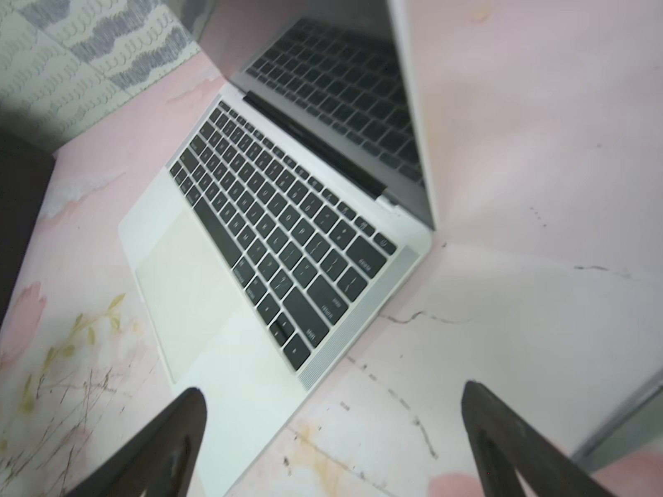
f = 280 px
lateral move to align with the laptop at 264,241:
left by 2.2in
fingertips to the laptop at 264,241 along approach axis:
5.6in
